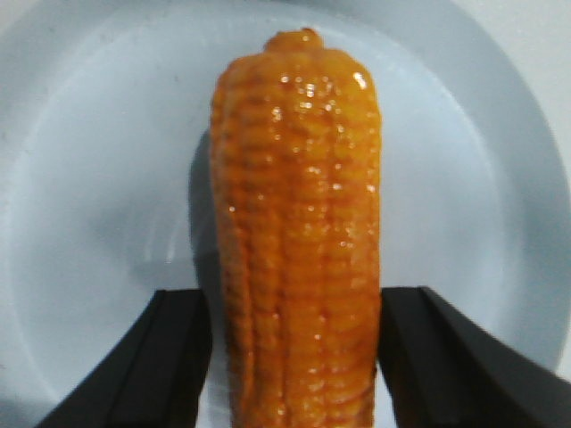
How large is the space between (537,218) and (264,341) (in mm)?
98

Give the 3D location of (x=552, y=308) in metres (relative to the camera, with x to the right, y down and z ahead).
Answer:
(0.088, 0.034, 0.144)

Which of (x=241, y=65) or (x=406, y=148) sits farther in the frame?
(x=406, y=148)

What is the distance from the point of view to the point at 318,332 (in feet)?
0.32

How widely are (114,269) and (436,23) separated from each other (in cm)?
12.1

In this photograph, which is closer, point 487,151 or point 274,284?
point 274,284

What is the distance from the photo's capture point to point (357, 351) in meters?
0.10

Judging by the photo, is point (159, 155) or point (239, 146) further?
point (159, 155)

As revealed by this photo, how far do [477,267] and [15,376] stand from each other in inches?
5.70

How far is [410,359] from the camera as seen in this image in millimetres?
88

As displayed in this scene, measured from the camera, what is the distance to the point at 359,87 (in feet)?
0.32

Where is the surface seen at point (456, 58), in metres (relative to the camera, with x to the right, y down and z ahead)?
(0.053, -0.044, 0.134)

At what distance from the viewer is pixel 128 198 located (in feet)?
0.43

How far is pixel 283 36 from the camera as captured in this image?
10.2 centimetres

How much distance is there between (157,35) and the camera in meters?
0.13

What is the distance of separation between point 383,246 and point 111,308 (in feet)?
0.28

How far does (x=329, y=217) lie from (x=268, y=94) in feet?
0.10

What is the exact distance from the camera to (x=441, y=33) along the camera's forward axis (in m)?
0.13

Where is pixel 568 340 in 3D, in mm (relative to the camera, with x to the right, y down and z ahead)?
(97, 46, 150)

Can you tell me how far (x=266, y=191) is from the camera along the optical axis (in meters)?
0.10

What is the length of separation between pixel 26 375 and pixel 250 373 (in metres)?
0.07
